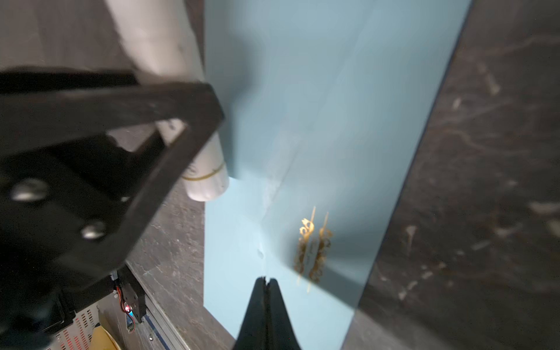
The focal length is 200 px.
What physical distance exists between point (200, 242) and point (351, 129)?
14.2cm

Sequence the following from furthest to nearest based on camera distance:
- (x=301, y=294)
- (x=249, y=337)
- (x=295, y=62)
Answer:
(x=301, y=294) → (x=295, y=62) → (x=249, y=337)

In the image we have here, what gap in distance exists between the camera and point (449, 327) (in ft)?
0.231

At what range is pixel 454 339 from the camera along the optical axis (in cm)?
7.0

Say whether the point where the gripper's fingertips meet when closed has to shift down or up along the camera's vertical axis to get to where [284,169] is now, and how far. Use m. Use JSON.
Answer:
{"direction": "up", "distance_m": 0.053}

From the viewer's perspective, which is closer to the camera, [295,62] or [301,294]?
[295,62]

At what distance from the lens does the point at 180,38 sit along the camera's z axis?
68 mm

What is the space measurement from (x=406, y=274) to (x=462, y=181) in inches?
1.49

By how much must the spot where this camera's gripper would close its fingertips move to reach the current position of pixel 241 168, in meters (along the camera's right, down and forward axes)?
(-0.014, -0.054, 0.018)

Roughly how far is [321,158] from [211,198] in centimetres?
6.1

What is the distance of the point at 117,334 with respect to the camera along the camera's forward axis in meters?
0.514

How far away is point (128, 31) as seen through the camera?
0.062 metres

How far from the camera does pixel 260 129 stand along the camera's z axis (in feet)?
0.323

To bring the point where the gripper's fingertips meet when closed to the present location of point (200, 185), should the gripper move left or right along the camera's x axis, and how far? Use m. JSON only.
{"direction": "left", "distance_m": 0.033}

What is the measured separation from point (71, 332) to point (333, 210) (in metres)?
0.899

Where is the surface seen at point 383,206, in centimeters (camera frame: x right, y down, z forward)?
(4.4, 1.1, 7.3)

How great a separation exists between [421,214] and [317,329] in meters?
0.080

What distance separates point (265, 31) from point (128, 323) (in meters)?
0.455

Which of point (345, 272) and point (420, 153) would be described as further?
point (345, 272)

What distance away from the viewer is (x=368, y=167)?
0.073m

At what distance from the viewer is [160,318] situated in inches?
10.82

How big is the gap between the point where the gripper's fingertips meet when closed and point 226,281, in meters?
0.067

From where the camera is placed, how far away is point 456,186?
0.061 metres

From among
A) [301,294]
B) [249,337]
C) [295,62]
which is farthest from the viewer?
[301,294]

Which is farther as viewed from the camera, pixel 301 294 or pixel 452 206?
pixel 301 294

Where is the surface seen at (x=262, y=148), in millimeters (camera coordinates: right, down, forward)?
(-3, -13, 100)

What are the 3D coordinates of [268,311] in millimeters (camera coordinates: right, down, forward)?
(0, 46, 70)
